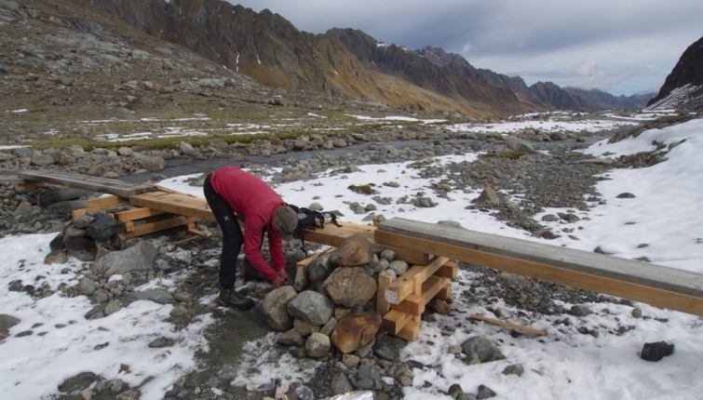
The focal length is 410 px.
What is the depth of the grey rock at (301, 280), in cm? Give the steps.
Opposite edges: (302, 266), (298, 292)
Real size ≈ 36.0 cm
Apparent size = sqrt((302 - 298)^2 + (292 - 266)^2) = 26 px
Depth = focal length * real size / apparent size = 410 * 36.0 / 26 = 567.7 cm
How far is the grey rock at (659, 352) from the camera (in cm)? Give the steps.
Opposite edges: (640, 353), (674, 349)
Real size ≈ 35.5 cm
Apparent size = sqrt((674 - 640)^2 + (353 - 349)^2) = 34 px
Depth = focal length * real size / apparent size = 410 * 35.5 / 34 = 428.1 cm
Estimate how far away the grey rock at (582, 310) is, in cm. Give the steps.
Opposite edges: (570, 309), (592, 312)
Real size ≈ 29.6 cm
Apparent size = sqrt((592 - 570)^2 + (312 - 309)^2) = 22 px
Depth = focal length * real size / apparent size = 410 * 29.6 / 22 = 551.6 cm
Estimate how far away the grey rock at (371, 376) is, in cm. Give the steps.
Opposite edges: (366, 359), (366, 388)
Real size ≈ 31.0 cm
Apparent size = 388 - 359 = 29 px
Depth = focal length * real size / apparent size = 410 * 31.0 / 29 = 438.3 cm
